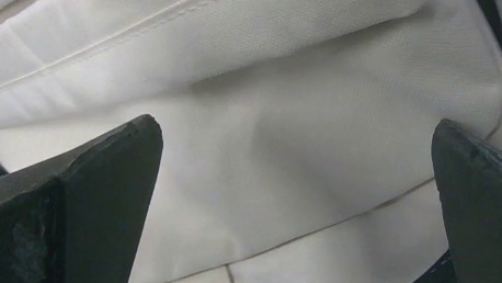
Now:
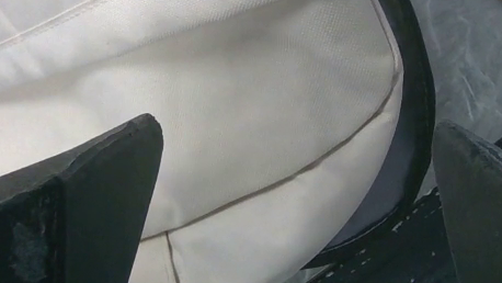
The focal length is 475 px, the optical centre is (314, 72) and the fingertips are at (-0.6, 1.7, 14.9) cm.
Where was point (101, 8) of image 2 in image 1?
[133, 42]
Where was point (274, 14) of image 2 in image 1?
[352, 40]
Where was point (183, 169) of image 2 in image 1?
[243, 203]
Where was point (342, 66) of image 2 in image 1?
[439, 97]
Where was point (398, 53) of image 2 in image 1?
out of view
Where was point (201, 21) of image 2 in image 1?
[258, 58]
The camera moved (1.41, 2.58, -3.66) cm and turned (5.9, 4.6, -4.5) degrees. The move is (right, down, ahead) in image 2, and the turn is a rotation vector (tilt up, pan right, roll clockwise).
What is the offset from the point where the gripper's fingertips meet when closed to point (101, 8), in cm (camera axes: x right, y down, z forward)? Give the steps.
Match in image 1: (133, 42)
Lens distortion: small
Corrected for the turn = (133, 42) rotated by (-5.9, -4.6, 4.5) degrees = (90, 75)
Shift in y = 75 − 8 = 67 px
Pixels from centre = 75 − 72 = 3 px
Depth = (focal length × move down − pixels from centre × move ahead) ÷ shift = (475 × 2.58 − 3 × (-3.66)) ÷ 67 = (1225.5 − (-10.98)) ÷ 67 = 1236.48 ÷ 67 = 18.5 cm
Right of the camera = (x − centre x) × depth ÷ focal length = (101 − 314) × 18.5 ÷ 475 = -8.3 cm
Down from the camera = (y − centre y) × depth ÷ focal length = (8 − 72) × 18.5 ÷ 475 = -2.5 cm
Offset = (right, down, depth) − fingertips = (-8.3, -2.5, 18.5) − (-0.6, 1.7, 14.9) = (-7.7, -4.2, 3.6) cm
Would closing now pinch that exact spot? no
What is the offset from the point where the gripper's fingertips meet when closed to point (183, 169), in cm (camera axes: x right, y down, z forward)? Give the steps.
Match in image 1: (243, 203)
Lens distortion: small
Corrected for the turn = (243, 203) rotated by (-5.9, -4.6, 4.5) degrees = (188, 252)
Shift in y = 252 − 169 = 83 px
Pixels from centre = 252 − 72 = 180 px
Depth = (focal length × move down − pixels from centre × move ahead) ÷ shift = (475 × 2.58 − 180 × (-3.66)) ÷ 83 = (1225.5 − (-658.8)) ÷ 83 = 1884.3 ÷ 83 = 22.7 cm
Right of the camera = (x − centre x) × depth ÷ focal length = (183 − 314) × 22.7 ÷ 475 = -6.3 cm
Down from the camera = (y − centre y) × depth ÷ focal length = (169 − 72) × 22.7 ÷ 475 = 4.6 cm
Offset = (right, down, depth) − fingertips = (-6.3, 4.6, 22.7) − (-0.6, 1.7, 14.9) = (-5.7, 2.9, 7.8) cm
Would closing now pinch that exact spot? no
